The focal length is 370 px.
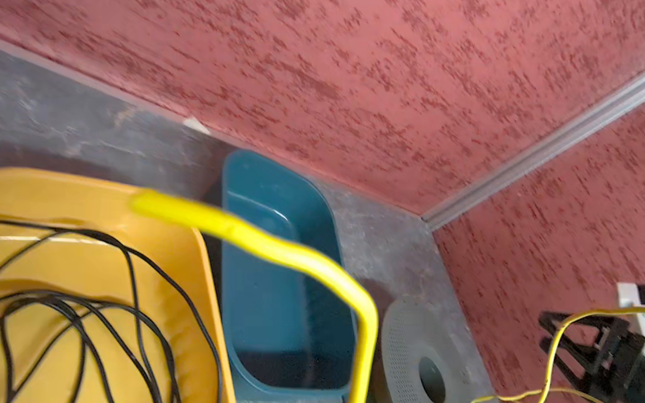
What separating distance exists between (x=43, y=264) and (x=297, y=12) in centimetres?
33.0

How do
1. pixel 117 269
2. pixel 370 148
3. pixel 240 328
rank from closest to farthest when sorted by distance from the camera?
pixel 117 269 < pixel 240 328 < pixel 370 148

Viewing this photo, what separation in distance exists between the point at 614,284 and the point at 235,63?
740 millimetres

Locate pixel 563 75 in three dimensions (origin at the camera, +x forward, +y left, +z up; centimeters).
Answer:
(62.7, -40.4, 19.7)

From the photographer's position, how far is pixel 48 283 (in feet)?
0.91

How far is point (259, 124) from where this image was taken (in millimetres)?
551

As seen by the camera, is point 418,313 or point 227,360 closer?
point 227,360

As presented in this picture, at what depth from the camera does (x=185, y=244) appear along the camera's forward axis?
31.9 centimetres

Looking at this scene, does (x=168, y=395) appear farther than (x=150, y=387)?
Yes

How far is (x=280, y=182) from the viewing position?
0.47m

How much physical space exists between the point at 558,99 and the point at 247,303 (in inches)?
25.43

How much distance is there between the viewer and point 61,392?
0.825ft

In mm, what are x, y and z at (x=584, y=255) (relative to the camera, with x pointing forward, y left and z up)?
(718, -510, -98)

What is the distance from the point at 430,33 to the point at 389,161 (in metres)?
0.26

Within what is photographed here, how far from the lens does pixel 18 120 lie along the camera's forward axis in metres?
0.33

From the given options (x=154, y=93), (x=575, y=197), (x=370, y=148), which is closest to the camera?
(x=154, y=93)

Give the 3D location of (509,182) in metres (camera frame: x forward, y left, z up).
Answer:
(0.836, -0.421, 0.038)

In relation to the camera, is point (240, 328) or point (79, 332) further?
point (240, 328)

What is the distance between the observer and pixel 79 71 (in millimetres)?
422

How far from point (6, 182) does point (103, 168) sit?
0.12 m

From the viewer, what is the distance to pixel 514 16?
19.60 inches

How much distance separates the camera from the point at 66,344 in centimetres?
26.6

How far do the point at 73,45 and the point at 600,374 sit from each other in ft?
2.21
